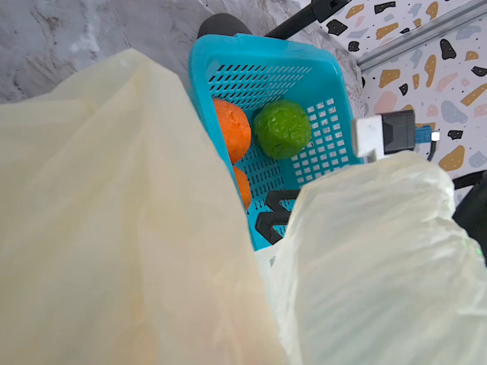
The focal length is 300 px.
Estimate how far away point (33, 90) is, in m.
0.228
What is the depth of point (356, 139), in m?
0.249
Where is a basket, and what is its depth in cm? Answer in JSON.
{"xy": [249, 70], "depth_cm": 29.0}
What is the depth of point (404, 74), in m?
0.747
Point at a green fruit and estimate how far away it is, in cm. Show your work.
Location: (282, 125)
Edges: (257, 139), (308, 118)
Apparent span = √((308 − 257)² + (139 − 118)²) = 55 px
Real span ≈ 6.9 cm
Distance = focal length × real span ÷ apparent span = 300 × 6.9 ÷ 55 = 37.6 cm
